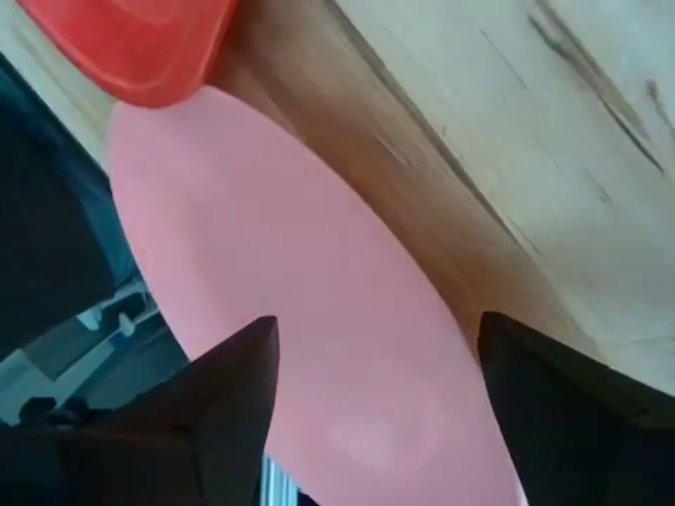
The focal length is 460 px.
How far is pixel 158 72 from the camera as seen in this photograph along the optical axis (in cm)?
13.8

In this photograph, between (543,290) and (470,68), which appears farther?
(543,290)

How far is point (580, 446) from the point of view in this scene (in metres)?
0.068

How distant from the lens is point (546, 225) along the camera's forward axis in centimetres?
11.4

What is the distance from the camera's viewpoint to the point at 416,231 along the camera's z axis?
14.4 centimetres

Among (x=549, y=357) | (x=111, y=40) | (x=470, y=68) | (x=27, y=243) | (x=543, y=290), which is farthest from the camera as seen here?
(x=27, y=243)

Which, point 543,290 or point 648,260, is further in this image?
point 543,290

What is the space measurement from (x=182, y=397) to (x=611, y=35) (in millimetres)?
95

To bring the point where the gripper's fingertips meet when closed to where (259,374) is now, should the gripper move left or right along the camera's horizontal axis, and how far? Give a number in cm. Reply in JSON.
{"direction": "left", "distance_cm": 2.4}

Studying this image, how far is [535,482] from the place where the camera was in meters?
0.081

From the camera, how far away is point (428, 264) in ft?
0.496

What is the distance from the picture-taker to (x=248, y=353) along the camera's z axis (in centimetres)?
8.1

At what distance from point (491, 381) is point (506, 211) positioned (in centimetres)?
4.6

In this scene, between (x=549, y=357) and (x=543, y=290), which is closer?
(x=549, y=357)

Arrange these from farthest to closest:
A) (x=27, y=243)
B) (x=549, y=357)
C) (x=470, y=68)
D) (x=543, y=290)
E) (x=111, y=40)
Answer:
(x=27, y=243) → (x=111, y=40) → (x=543, y=290) → (x=470, y=68) → (x=549, y=357)

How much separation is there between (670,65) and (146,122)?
168mm

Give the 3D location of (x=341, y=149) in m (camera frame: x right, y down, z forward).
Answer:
(0.001, -0.032, 0.143)

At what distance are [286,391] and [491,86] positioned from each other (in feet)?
0.537

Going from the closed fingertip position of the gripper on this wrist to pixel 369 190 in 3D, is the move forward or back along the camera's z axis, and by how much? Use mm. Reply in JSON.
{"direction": "forward", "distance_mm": 37}

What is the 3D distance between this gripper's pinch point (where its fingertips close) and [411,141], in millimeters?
52

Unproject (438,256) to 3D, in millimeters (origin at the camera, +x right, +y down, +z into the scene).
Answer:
(32, 1, 146)

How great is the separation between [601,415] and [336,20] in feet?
0.339

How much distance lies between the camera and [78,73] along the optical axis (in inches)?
9.16

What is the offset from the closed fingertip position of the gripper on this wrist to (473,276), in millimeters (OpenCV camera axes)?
(33, -11, 32)

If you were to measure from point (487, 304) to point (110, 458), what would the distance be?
4.91 inches

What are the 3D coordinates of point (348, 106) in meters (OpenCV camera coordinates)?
(0.003, -0.042, 0.130)

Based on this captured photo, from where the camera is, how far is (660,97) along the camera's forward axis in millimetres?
83
